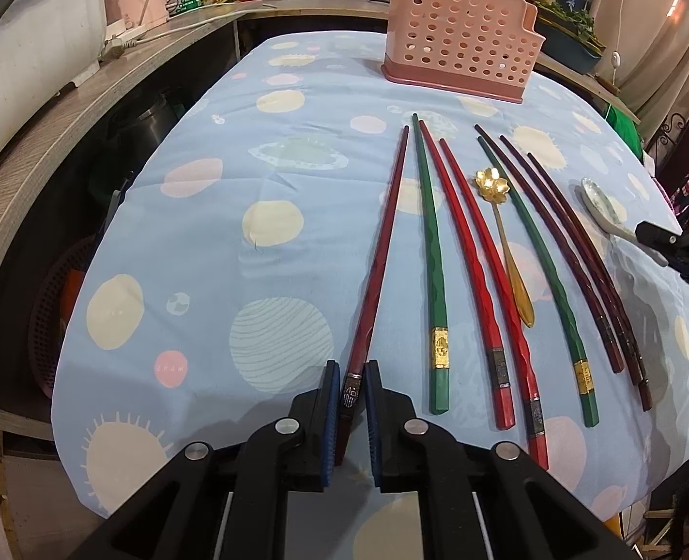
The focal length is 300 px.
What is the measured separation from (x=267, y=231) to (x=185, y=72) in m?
0.542

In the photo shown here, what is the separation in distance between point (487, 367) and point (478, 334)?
18 mm

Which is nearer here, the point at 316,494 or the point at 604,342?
the point at 316,494

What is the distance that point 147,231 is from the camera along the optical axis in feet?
0.532

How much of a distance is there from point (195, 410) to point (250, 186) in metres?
0.137

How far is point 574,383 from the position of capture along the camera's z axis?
12.2 cm

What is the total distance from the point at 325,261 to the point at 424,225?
0.207 feet

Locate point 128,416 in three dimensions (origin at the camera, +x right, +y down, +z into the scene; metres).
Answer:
(-0.108, 0.066, 0.108)

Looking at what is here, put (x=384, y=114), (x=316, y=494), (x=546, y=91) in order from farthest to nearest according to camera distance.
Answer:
(x=546, y=91) → (x=384, y=114) → (x=316, y=494)

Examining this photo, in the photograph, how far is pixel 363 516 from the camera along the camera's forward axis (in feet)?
0.312

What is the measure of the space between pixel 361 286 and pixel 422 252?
1.61 inches

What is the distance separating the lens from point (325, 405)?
0.086 metres

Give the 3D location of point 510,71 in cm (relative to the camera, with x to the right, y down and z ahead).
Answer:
(19.7, -25.5, 25.2)

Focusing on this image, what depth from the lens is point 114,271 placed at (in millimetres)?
147

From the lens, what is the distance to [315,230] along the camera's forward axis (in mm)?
165

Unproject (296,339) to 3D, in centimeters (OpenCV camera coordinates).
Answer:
(-2.2, 2.7, 13.3)

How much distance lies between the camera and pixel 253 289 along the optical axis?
14.5 centimetres

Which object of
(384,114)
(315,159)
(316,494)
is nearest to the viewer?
(316,494)

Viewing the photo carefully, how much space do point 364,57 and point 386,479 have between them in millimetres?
439

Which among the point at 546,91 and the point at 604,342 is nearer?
the point at 604,342

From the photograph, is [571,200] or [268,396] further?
[571,200]

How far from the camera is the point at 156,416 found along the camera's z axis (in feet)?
0.361

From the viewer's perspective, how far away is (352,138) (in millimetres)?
210
